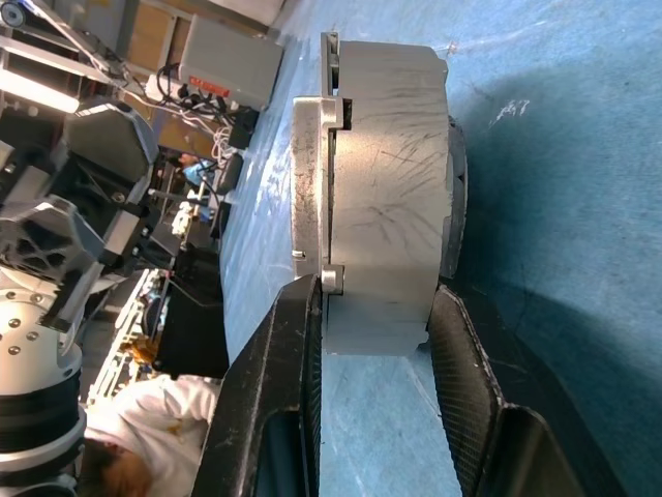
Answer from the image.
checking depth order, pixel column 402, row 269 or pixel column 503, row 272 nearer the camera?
pixel column 402, row 269
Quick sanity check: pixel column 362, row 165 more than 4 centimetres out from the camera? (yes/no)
yes
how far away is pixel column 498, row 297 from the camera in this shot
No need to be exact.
around 11 centimetres
